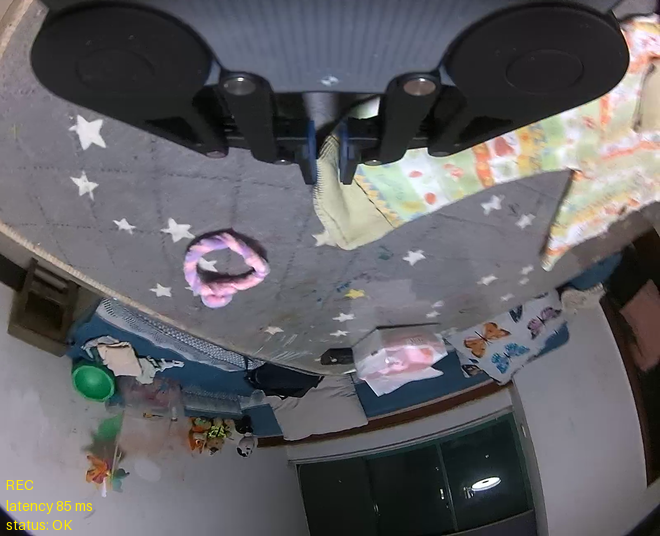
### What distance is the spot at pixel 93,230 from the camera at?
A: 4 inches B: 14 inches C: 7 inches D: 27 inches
C: 7 inches

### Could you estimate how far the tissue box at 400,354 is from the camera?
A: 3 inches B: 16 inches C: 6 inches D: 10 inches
B: 16 inches

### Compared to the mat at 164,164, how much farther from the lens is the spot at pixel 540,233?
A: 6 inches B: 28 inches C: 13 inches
A: 6 inches

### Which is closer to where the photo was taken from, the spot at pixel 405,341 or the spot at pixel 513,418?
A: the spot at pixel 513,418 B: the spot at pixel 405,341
B: the spot at pixel 405,341

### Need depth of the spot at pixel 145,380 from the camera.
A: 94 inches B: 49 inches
B: 49 inches

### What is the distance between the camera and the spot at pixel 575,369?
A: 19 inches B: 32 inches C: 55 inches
C: 55 inches

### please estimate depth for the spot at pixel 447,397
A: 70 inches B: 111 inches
A: 70 inches

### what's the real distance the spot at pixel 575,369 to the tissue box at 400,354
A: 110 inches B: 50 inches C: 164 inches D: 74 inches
D: 74 inches

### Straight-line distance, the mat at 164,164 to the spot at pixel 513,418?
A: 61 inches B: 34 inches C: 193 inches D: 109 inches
D: 109 inches

